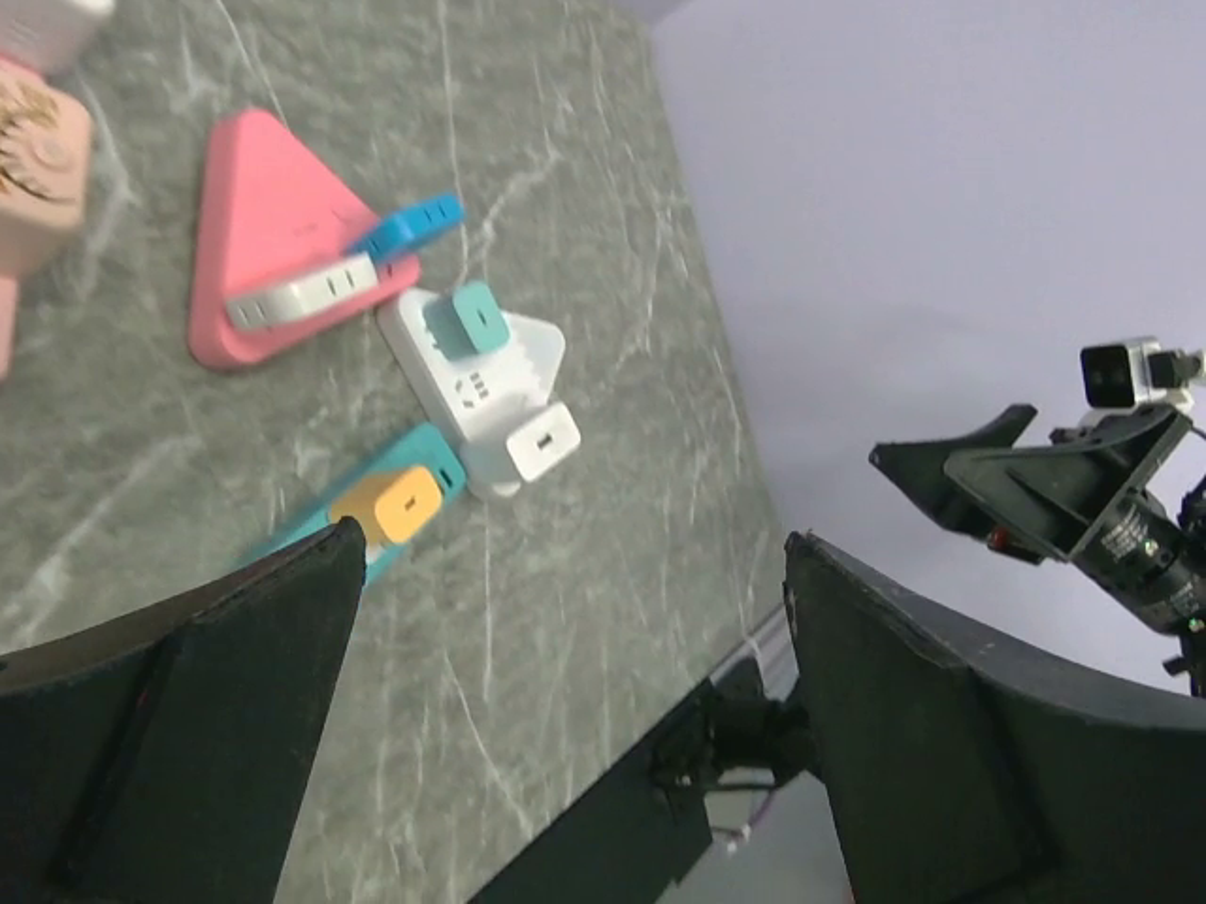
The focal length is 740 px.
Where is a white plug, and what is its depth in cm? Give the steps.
Location: (287, 302)
Endpoints: (233, 321), (375, 271)
Size in pixels = √((375 − 233)² + (321 − 271)²) = 151 px
Real size ≈ 7.1 cm
Distance from the camera = focal length × real size / size in pixels = 740 × 7.1 / 151 = 34.8 cm
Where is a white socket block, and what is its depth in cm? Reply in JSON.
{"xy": [487, 400], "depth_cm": 49.5}
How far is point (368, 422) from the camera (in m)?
0.460
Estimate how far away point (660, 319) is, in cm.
76.5
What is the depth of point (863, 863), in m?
0.104
